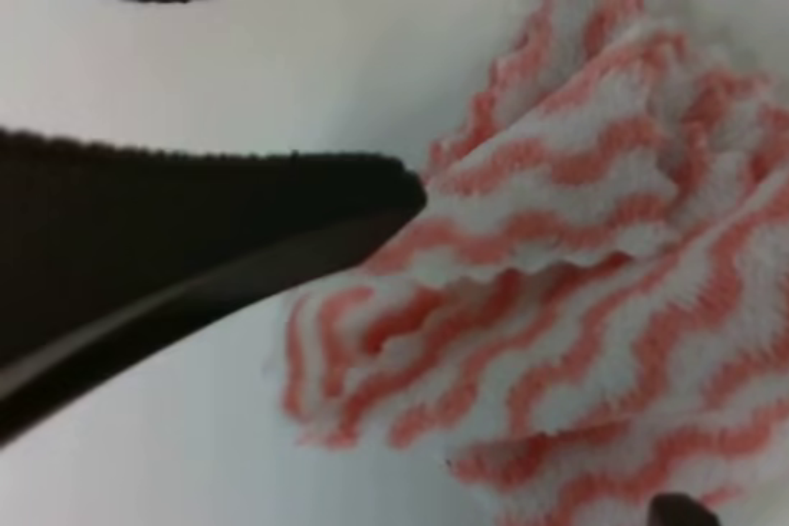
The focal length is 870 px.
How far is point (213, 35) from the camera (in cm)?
23.3
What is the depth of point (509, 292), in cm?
18.4
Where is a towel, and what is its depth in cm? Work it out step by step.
Position in the image: (650, 276)
Opposite edges: (462, 483), (782, 100)
Size in pixels = √((782 − 462)² + (483 − 100)²) = 499 px
True size ≈ 10.7 cm
Depth = focal length × true size ÷ size in pixels = 870 × 10.7 ÷ 499 = 18.7 cm
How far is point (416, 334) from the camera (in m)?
0.18
